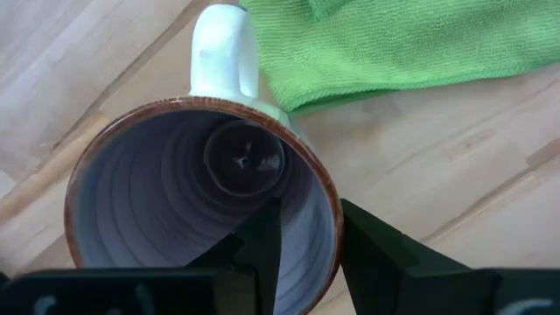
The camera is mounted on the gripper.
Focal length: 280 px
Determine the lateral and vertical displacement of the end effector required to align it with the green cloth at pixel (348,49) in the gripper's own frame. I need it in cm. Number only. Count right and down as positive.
[3, -6]

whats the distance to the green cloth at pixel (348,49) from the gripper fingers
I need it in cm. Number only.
10

